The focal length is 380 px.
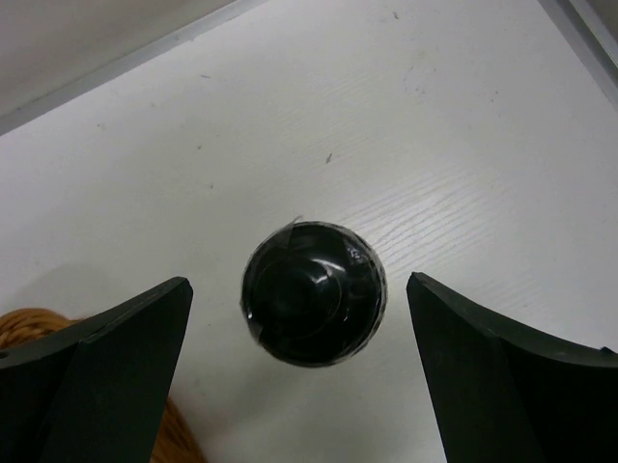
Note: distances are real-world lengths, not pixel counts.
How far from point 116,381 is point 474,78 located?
28.4cm

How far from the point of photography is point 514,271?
24.4 centimetres

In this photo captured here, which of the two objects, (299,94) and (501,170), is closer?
(501,170)

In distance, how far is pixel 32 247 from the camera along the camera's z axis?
11.02 inches

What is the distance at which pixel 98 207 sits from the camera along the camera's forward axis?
0.28 m

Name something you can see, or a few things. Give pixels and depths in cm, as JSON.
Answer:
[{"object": "wicker tray", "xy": [29, 323], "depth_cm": 20.3}, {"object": "black shaker cap", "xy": [315, 292], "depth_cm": 13.1}]

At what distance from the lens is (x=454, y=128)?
264 mm

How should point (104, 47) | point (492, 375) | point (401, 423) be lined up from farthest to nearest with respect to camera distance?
point (104, 47) → point (401, 423) → point (492, 375)

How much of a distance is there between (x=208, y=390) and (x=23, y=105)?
0.27 meters

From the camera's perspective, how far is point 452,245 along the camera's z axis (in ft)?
0.82

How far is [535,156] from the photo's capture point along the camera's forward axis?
0.26 m

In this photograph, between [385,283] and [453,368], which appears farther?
[385,283]

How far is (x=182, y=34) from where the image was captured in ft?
0.98

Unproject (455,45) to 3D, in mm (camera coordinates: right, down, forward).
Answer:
(106, -139, 276)

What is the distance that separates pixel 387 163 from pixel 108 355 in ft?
0.71

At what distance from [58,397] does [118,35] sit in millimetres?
312

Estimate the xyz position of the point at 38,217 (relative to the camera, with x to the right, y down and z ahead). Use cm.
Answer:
(-20.6, -1.3, 28.4)

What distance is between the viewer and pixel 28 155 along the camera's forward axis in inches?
11.57
